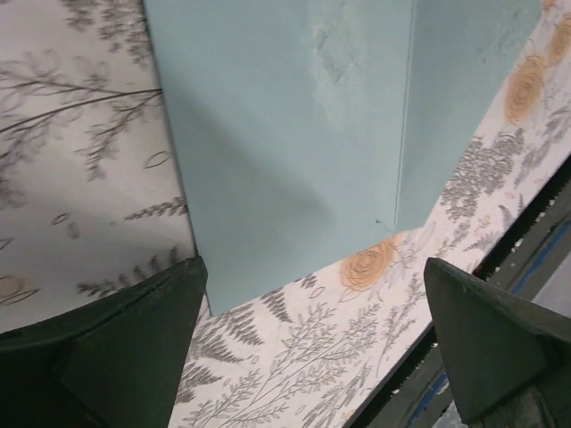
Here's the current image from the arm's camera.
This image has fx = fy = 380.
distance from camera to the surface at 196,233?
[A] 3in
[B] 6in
[B] 6in

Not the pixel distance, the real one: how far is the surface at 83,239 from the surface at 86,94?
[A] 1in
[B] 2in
[B] 2in

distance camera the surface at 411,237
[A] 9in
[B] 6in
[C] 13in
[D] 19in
[A] 9in

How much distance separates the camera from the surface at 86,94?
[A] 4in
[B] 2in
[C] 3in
[A] 4in

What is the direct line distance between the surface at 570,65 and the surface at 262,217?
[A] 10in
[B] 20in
[A] 10in

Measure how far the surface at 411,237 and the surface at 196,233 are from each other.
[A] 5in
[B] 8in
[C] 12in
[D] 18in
[A] 5in

